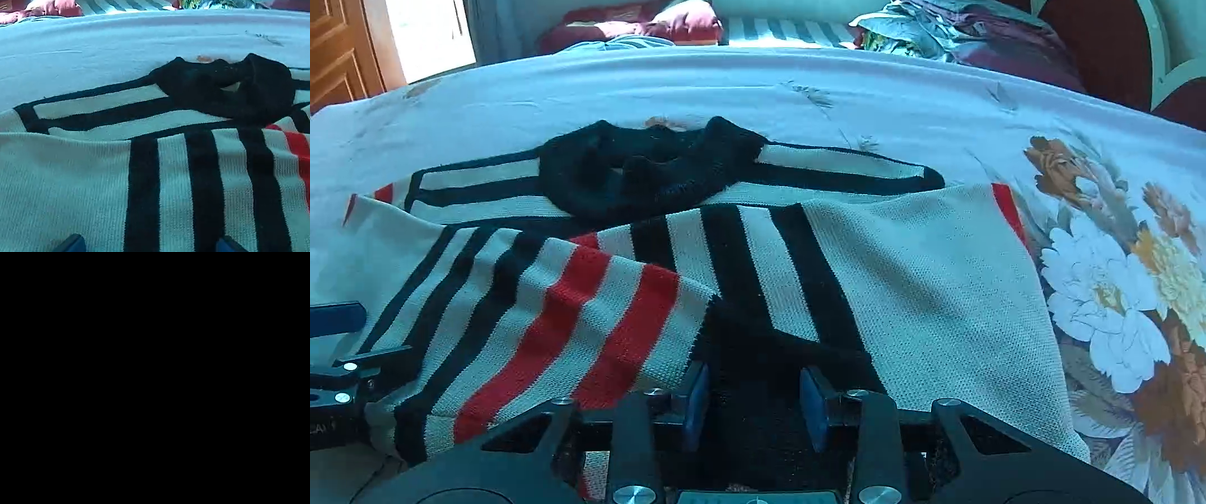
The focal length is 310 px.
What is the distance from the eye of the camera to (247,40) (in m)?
0.410

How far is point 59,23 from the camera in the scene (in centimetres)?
43.5

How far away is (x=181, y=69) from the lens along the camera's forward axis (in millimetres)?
302

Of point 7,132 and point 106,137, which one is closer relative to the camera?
point 7,132

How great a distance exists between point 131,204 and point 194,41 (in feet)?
0.903

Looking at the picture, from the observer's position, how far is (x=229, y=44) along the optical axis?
39.2 cm

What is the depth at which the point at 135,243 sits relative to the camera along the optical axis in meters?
0.150

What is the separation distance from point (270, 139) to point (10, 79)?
253mm

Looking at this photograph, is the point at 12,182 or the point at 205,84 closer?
the point at 12,182

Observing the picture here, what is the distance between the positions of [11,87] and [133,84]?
122mm

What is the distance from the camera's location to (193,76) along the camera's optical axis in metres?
0.290

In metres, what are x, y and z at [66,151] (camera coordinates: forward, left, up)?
(0.199, 0.058, -0.016)

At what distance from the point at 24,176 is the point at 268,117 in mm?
201

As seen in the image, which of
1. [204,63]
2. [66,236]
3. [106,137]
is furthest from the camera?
[204,63]

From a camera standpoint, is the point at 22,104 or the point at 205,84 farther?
the point at 205,84

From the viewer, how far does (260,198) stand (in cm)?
17.3

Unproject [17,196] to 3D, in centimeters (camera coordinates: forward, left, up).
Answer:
(16.6, 8.1, -3.9)

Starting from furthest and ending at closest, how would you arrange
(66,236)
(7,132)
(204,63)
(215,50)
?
(215,50)
(204,63)
(7,132)
(66,236)

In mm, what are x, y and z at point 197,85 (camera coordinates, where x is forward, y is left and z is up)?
(282, -39, 38)

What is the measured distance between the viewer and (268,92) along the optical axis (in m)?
0.289

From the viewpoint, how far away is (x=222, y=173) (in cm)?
18.7

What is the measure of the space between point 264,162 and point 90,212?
0.376 feet

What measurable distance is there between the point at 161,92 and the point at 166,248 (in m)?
0.158
